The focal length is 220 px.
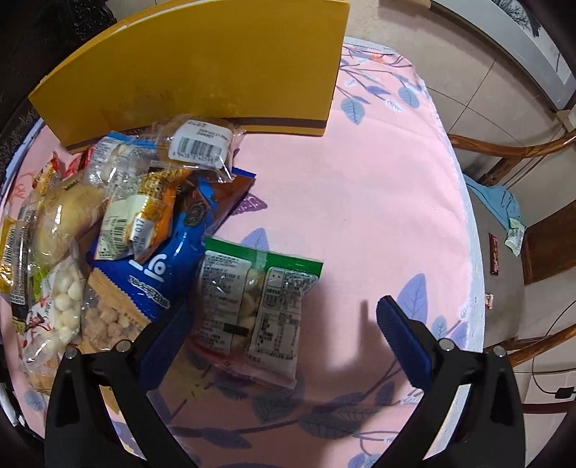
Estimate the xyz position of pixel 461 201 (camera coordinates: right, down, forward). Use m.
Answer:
(0.170, -0.033, 0.163)

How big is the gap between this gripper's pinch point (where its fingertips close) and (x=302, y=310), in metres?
0.013

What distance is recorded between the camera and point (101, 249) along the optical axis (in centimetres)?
9.8

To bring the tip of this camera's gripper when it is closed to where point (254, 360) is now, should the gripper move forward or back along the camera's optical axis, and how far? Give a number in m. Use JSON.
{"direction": "back", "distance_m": 0.025}

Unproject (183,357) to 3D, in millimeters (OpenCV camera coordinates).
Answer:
(-65, 78, 115)

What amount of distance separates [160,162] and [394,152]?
0.189 meters

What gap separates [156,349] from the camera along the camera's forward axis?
2.62 inches

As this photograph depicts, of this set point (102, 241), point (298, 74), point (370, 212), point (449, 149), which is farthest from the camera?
point (449, 149)

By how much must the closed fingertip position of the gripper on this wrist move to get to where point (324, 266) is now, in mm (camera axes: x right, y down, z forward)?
(24, -16, 10)

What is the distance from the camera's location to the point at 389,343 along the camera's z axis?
9.2cm

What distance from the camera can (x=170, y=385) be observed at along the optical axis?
10.7 centimetres

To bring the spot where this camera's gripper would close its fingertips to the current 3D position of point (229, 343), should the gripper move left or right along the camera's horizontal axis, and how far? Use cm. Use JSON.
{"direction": "left", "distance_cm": 3.1}

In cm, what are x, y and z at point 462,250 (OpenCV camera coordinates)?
(15.2, 1.3, 14.5)

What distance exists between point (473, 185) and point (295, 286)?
69.2cm

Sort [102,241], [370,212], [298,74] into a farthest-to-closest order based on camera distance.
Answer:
1. [370,212]
2. [298,74]
3. [102,241]

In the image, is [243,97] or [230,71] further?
[243,97]

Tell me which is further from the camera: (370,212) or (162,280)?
(370,212)

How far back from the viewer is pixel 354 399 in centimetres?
10.8

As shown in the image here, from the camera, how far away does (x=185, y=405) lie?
0.102 metres

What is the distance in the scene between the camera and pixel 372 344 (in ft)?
0.398

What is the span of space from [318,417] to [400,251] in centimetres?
12.7

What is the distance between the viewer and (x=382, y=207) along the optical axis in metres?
0.156

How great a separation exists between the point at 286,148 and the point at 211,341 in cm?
15.1

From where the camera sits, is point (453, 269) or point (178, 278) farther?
point (453, 269)

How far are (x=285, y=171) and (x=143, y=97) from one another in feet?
0.452

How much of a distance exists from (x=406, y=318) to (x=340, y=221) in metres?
0.084

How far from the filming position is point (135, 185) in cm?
9.5
